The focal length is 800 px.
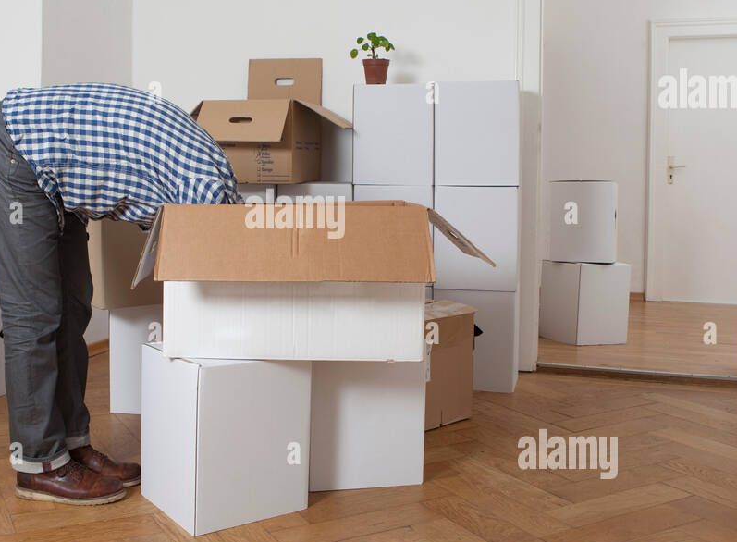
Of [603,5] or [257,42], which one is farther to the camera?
[603,5]

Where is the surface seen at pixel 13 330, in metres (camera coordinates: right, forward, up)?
(-0.79, 1.72, -0.13)

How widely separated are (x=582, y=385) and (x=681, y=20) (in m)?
3.47

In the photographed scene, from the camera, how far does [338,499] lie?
6.16 feet

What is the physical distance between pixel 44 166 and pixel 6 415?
3.91ft

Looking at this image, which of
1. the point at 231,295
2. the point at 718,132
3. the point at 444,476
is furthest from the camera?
the point at 718,132

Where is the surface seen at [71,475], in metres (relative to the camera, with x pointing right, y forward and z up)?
(-0.68, 1.77, -0.47)

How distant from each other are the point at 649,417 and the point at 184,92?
2402 millimetres

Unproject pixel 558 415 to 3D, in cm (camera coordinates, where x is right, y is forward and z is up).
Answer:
(62, 269, -47)

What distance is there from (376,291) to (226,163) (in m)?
0.41

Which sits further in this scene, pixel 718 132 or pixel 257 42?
pixel 718 132

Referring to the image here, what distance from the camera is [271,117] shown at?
291 cm

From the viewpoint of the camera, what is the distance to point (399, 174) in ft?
10.0

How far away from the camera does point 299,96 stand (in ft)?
11.1

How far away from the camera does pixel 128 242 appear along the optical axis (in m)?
2.47

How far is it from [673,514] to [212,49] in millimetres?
2722

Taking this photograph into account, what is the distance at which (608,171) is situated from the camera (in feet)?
18.7

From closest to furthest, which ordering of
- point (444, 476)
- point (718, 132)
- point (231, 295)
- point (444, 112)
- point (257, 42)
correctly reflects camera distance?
point (231, 295), point (444, 476), point (444, 112), point (257, 42), point (718, 132)

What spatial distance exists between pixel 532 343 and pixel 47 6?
94.0 inches

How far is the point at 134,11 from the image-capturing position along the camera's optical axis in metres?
3.67

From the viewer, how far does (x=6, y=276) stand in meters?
1.70

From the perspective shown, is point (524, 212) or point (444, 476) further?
point (524, 212)

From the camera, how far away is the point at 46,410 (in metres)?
1.75
